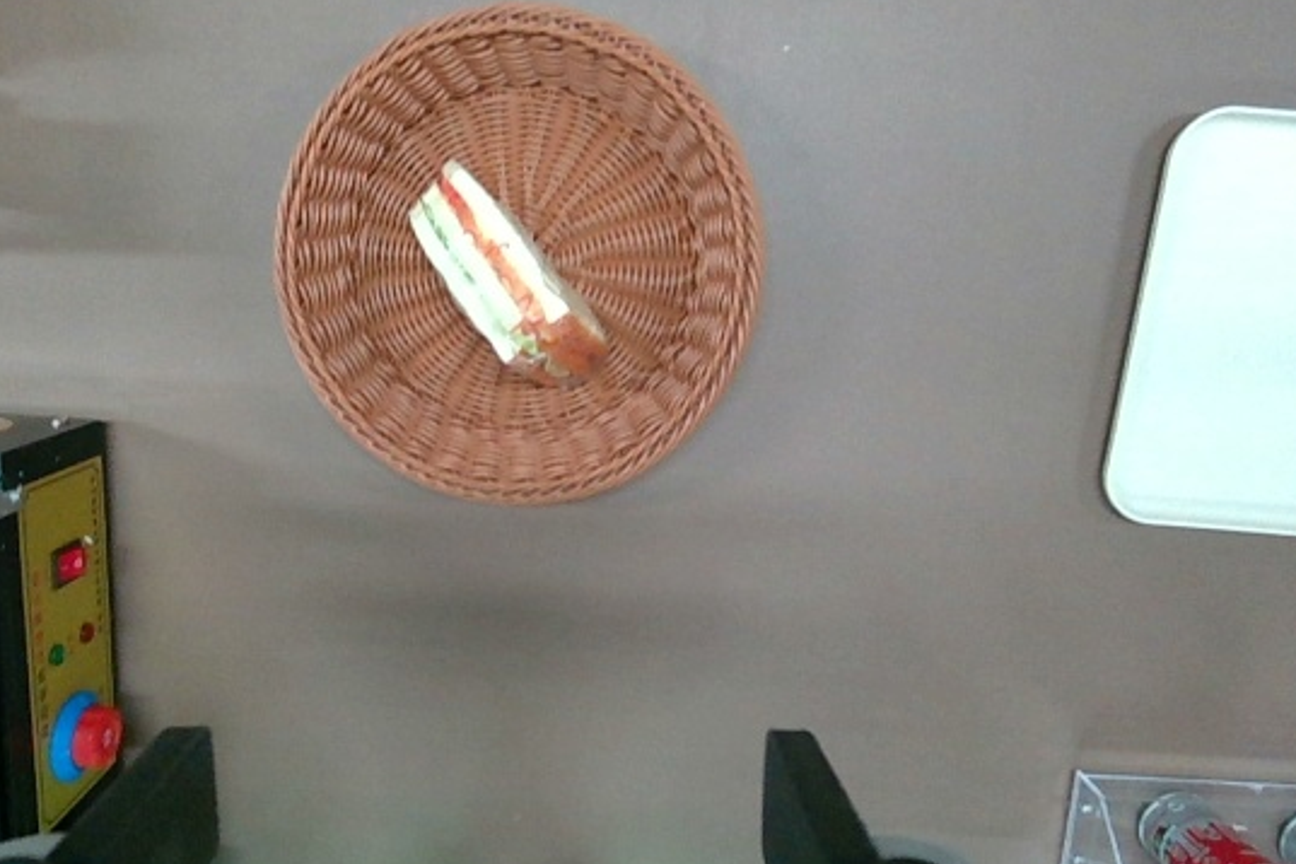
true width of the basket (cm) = 28.9
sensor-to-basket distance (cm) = 57.9
